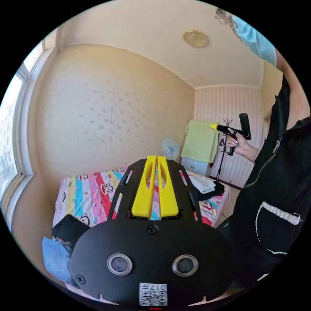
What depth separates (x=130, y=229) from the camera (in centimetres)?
4.5

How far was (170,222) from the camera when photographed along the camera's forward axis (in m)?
0.050

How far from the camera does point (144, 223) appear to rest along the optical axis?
0.161ft

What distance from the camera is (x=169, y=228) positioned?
1.84 inches

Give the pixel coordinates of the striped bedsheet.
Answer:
(87, 194)

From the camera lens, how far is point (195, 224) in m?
0.048
